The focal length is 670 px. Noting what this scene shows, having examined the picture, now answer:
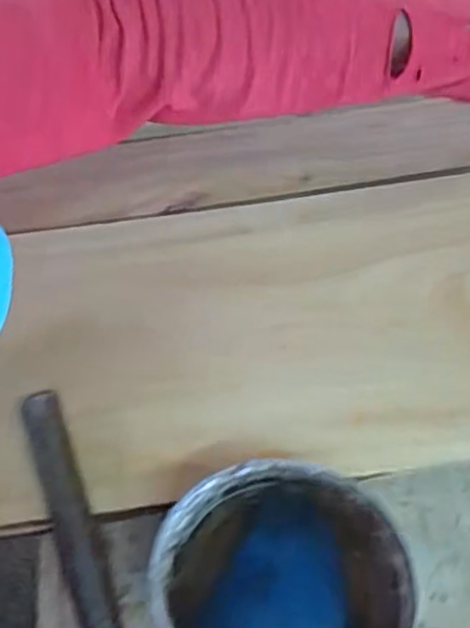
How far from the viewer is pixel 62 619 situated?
0.616 metres

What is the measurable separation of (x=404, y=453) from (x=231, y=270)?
9.88 inches

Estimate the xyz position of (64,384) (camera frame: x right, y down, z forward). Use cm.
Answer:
(-15.8, 6.3, 64.2)

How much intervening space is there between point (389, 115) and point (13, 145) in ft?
1.928

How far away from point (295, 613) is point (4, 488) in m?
0.272

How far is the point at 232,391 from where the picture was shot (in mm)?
637

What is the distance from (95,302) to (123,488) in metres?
0.183

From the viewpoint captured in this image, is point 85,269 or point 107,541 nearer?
point 107,541

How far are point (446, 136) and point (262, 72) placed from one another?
489 mm

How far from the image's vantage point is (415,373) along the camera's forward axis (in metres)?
0.631

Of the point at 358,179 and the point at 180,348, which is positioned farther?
the point at 358,179

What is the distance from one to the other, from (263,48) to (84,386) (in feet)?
1.300

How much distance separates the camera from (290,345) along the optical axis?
65.3 cm

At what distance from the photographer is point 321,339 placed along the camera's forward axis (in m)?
0.654

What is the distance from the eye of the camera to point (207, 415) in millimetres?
631

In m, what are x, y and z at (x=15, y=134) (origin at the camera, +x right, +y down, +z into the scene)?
(-0.098, -0.082, 0.302)

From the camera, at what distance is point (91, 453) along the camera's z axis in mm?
615

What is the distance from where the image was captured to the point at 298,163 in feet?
2.530

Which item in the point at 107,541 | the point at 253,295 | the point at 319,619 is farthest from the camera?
the point at 253,295

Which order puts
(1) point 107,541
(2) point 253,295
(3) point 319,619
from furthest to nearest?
1. (2) point 253,295
2. (1) point 107,541
3. (3) point 319,619

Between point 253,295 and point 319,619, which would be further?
point 253,295

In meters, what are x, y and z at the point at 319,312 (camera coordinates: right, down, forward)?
(0.085, -0.003, 0.669)

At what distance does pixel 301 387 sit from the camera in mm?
633
